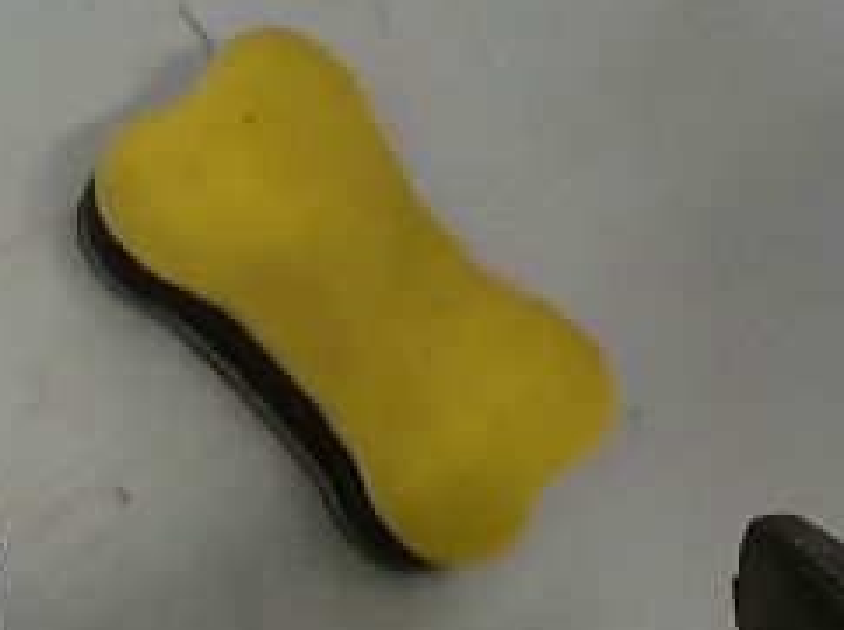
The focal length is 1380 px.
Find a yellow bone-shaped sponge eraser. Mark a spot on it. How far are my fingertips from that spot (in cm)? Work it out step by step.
Where the fingertips would meet: pixel (354, 542), depth ≈ 14.9 cm
Yellow bone-shaped sponge eraser: pixel (344, 285), depth ≈ 17.6 cm
Ahead = object depth - fingertip depth = 17.6 - 14.9 = 2.7 cm
Right of the fingertips ≈ -0.2 cm
Down from the fingertips ≈ -3.0 cm
Total distance = √(ahead² + right² + down²) = √(2.7² + (-0.2)² + (-3.0)²) = 4.0 cm
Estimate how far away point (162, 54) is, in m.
0.19
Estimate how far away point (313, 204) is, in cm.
17.6
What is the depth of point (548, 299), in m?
0.21
